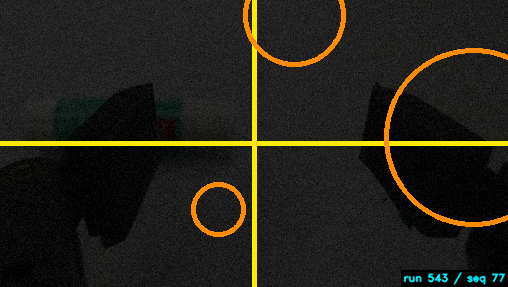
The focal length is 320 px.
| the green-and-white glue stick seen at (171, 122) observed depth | 5.9in |
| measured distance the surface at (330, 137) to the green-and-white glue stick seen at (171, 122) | 3.6in |
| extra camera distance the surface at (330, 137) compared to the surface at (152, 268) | 2.0in |
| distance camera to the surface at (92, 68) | 7.5in |
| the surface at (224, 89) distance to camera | 7.7in |
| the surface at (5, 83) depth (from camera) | 6.9in |
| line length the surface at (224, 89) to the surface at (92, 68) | 3.2in |
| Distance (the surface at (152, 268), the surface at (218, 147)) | 2.5in |
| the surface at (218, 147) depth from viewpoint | 6.3in |
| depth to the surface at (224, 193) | 6.3in |
